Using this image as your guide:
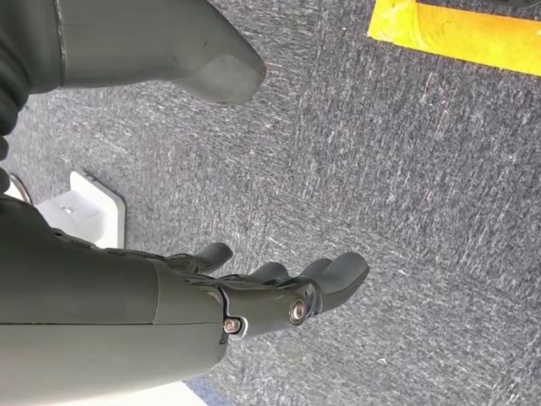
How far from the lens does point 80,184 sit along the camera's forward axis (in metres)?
0.863

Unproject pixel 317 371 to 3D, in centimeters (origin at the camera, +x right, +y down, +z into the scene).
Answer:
(7.8, 28.0, 62.8)

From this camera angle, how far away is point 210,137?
64.7 cm

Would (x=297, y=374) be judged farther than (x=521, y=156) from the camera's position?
Yes

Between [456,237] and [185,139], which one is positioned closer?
[456,237]

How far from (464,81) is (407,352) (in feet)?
1.192

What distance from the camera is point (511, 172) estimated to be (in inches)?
16.26

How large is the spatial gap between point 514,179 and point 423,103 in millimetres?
131

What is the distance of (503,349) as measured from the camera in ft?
1.508

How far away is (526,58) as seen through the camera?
0.386 meters

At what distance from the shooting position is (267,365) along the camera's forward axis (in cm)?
68.9

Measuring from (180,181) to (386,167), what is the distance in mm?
386

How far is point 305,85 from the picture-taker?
1.738 ft

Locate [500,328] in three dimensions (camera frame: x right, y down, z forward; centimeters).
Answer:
(27.7, 15.1, 45.5)

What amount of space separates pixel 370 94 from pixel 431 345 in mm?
343

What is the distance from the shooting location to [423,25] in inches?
17.11

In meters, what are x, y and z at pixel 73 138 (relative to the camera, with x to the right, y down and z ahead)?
(-0.457, -0.150, 0.872)

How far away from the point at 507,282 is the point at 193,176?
19.85 inches

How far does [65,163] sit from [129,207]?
249mm

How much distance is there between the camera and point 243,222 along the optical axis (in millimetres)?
643

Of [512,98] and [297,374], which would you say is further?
[297,374]
